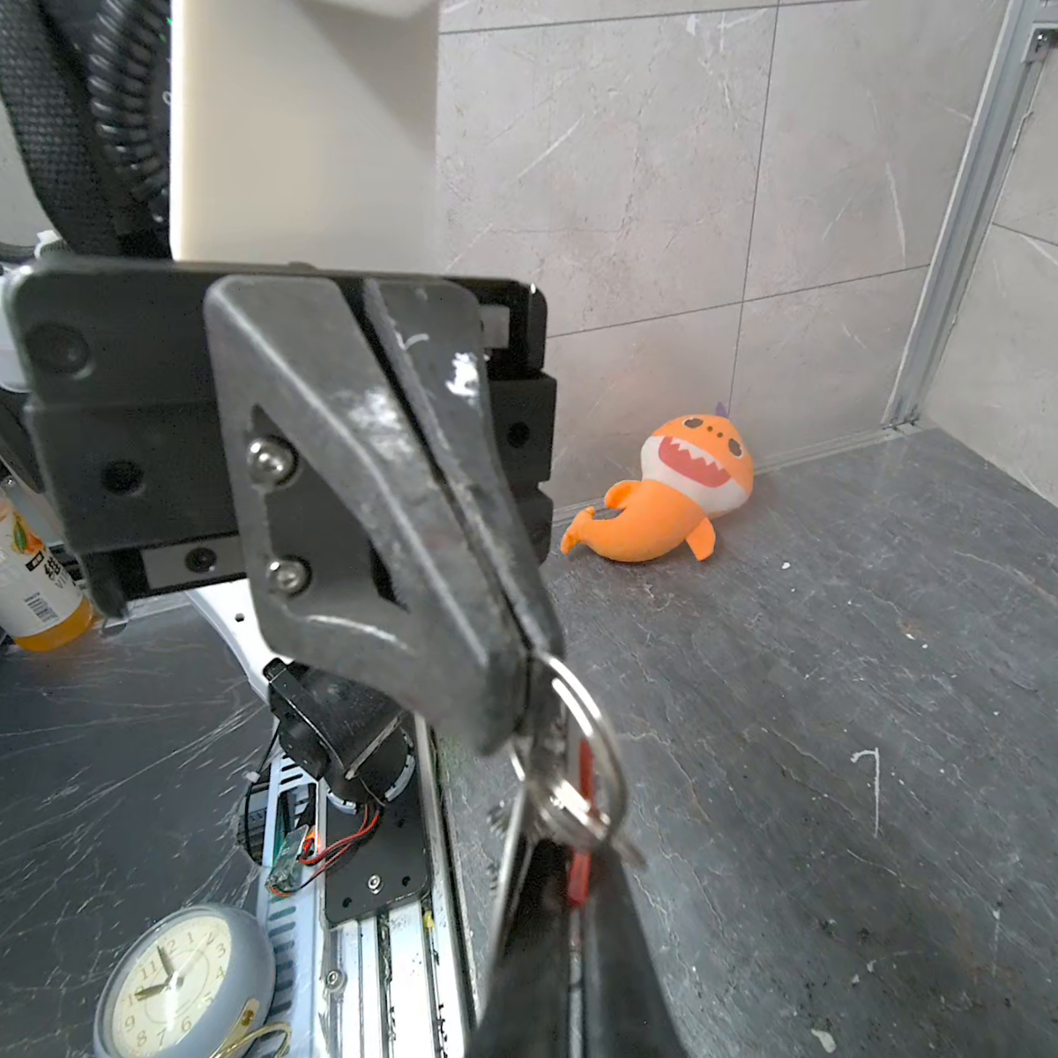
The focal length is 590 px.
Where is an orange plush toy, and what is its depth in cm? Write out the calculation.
Location: (696, 460)
Edge pixels: (619, 561), (738, 433)
Span in the image = sqrt((738 - 619)**2 + (561 - 433)**2) = 175 px
Actual span ~ 18.4 cm
Distance from the camera = focal length * actual span / span in the image = 590 * 18.4 / 175 = 62.0 cm
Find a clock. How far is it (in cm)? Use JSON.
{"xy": [185, 1001], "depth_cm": 33.1}
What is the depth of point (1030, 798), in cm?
43.8
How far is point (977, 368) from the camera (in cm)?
76.1
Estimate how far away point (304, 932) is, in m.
0.396
